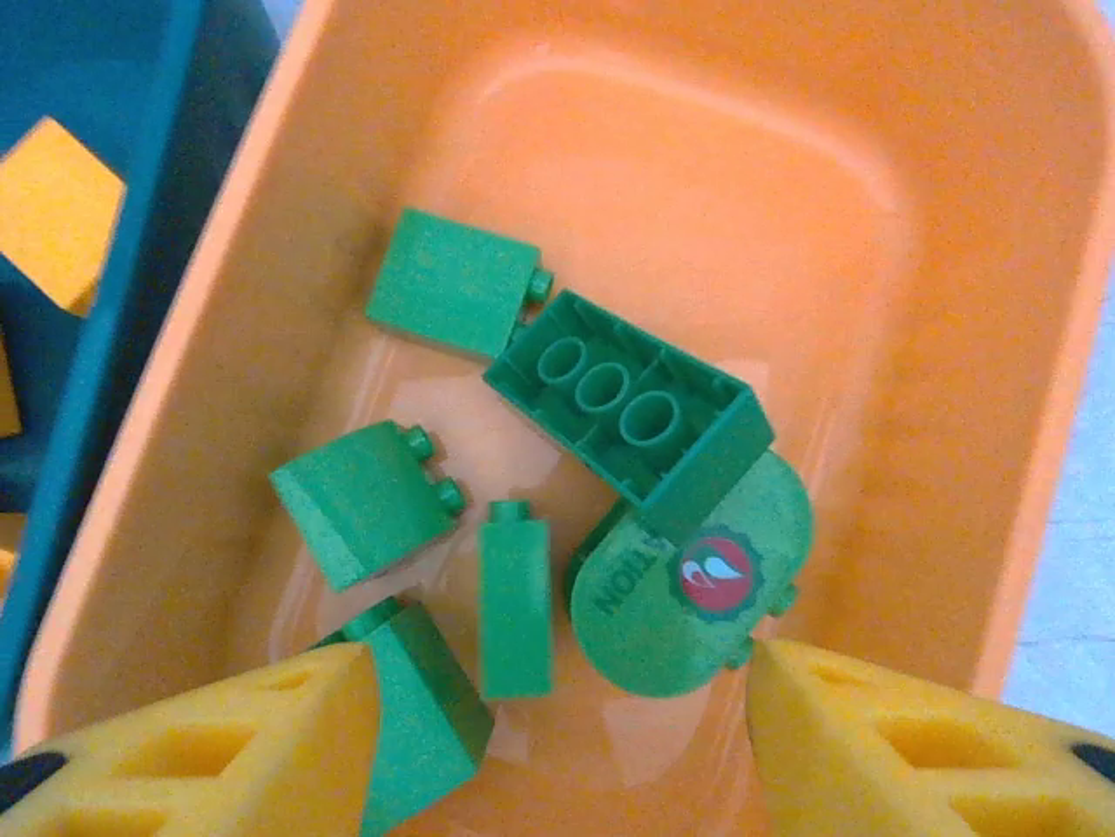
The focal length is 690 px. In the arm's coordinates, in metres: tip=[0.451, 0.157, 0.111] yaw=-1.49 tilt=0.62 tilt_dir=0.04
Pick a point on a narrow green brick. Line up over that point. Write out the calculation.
Narrow green brick: at (516, 632)
Going straight down, the gripper lands at: (552, 621)
Error right in the picture ≈ -0.008 m
Error up in the picture ≈ -0.001 m
Picture right, in the arm's axes = (cos(yaw), sin(yaw)) = (cos(-1.49), sin(-1.49)) = (0.081, -0.997)
Picture up, in the arm's axes = (-sin(yaw), cos(yaw)) = (0.997, 0.081)
Move = error right · picture right + error up · picture up = -0.008 · (0.081, -0.997) + (-0.001) · (0.997, 0.081) = (-0.002, 0.008) m
New position = tip + move = (0.451, 0.157) + (-0.002, 0.008) = (0.449, 0.165) m
Distance to move = √((-0.002)² + 0.008²) = 0.008 m
Lined up already (within 0.02 m)? 0.008 < 0.02, so yes
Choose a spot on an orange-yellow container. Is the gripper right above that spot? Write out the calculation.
Orange-yellow container: at (845, 199)
Going straight down, the gripper lands at: (552, 621)
Error right in the picture ≈ 0.083 m
Error up in the picture ≈ 0.111 m
Picture right, in the arm's axes = (cos(yaw), sin(yaw)) = (cos(-1.49), sin(-1.49)) = (0.081, -0.997)
Picture up, in the arm's axes = (-sin(yaw), cos(yaw)) = (0.997, 0.081)
Move = error right · picture right + error up · picture up = 0.083 · (0.081, -0.997) + 0.111 · (0.997, 0.081) = (0.117, -0.074) m
New position = tip + move = (0.451, 0.157) + (0.117, -0.074) = (0.568, 0.083) m
Distance to move = √(0.117² + (-0.074)²) = 0.138 m
Lined up (within 0.02 m)? 0.138 ≥ 0.02, so no
